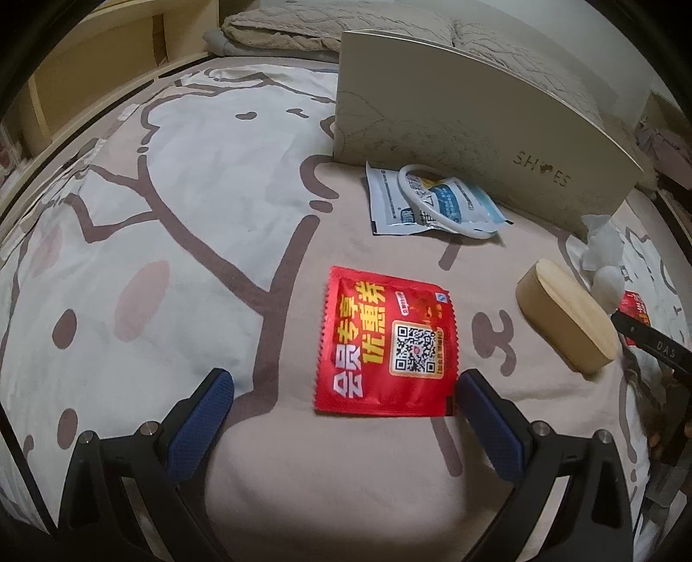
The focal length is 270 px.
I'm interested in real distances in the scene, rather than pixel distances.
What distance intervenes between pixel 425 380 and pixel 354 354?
0.032m

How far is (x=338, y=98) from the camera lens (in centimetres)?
15.5

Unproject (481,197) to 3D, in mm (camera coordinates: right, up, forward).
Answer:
(102, 74, 169)

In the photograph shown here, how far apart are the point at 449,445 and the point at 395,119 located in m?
0.205

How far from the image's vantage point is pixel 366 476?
0.265 ft

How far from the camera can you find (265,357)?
0.103m

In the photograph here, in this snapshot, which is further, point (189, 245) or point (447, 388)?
point (189, 245)

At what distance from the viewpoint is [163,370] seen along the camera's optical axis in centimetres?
9.1

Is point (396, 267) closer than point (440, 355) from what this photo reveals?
No

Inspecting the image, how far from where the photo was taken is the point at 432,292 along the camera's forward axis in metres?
0.124

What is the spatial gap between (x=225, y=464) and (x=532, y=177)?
0.916 ft

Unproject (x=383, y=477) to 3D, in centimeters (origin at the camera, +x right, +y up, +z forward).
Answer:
(1.5, -6.7, 8.1)

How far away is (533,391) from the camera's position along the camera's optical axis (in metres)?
0.104

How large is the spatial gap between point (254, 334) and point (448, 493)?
0.105m

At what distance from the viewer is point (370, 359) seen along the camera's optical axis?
103 millimetres

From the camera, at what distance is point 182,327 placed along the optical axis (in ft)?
0.341
